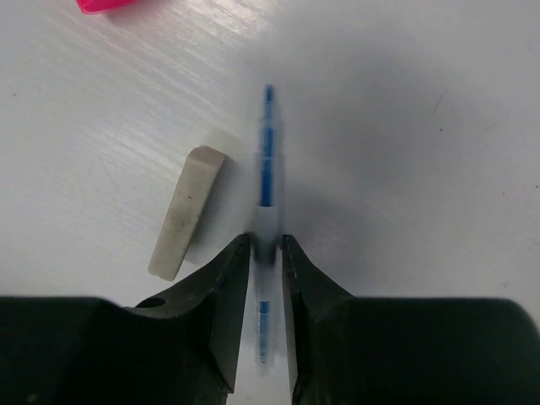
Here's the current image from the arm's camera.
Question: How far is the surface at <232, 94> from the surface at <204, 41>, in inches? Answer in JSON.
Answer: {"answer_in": 0.8}

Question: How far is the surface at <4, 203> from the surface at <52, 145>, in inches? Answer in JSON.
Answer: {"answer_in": 1.5}

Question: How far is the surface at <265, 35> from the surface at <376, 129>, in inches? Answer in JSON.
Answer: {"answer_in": 2.1}

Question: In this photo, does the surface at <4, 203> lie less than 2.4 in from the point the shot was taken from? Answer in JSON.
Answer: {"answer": false}

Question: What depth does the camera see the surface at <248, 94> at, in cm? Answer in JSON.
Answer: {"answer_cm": 12.4}

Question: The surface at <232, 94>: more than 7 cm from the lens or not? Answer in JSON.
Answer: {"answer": true}

